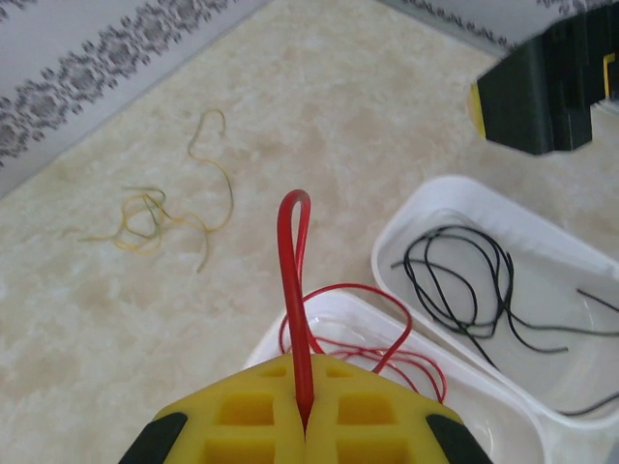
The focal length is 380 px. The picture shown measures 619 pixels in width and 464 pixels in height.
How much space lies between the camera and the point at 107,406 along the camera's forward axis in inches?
15.15

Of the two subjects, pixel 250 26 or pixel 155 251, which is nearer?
pixel 155 251

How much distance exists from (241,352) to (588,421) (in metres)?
0.311

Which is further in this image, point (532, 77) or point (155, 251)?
point (155, 251)

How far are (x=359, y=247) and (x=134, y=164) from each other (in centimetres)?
32.1

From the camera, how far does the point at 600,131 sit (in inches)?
19.50

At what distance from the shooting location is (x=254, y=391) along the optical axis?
0.238 ft

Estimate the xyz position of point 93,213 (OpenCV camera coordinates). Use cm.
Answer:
(-26.9, -2.8, 48.4)

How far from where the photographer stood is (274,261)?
0.443m

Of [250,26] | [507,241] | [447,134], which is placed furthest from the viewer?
[250,26]

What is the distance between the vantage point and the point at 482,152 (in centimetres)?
49.2

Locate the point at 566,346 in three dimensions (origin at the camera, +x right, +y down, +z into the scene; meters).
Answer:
(0.266, 0.112, 0.380)

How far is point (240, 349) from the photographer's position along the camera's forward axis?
1.320 feet

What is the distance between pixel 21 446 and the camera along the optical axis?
1.225 ft

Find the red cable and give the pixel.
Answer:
(296, 289)

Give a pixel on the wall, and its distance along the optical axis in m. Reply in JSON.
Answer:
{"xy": [96, 58], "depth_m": 0.489}

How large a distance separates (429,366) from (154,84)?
0.541m

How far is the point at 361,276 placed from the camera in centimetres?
42.9

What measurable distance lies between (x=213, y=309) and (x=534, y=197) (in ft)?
1.325
